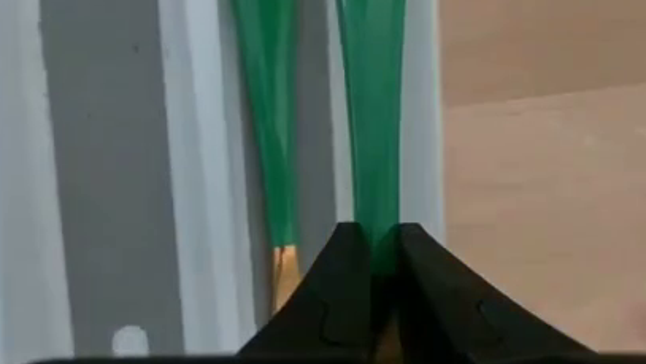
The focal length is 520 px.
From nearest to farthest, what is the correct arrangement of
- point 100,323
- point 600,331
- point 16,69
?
1. point 16,69
2. point 100,323
3. point 600,331

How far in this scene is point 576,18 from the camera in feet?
0.732

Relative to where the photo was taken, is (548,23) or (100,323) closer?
(100,323)

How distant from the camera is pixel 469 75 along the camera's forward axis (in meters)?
0.210

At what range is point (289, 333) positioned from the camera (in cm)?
6.3

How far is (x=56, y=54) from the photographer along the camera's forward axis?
158 mm

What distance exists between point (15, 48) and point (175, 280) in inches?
3.52

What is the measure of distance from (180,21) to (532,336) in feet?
0.466

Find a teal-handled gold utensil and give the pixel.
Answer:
(367,43)

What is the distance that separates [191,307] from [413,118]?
109 millimetres

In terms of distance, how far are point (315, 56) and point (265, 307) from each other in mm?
93

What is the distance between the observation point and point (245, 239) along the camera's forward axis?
0.603 ft

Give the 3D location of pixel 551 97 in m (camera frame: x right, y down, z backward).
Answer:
(0.100, -0.037, -0.224)

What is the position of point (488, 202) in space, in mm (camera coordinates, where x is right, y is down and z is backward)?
(71, 9, -222)

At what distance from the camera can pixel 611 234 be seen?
0.246m

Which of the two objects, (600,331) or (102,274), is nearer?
(102,274)

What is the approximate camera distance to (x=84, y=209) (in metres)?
0.168

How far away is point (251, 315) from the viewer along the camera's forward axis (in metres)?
0.189
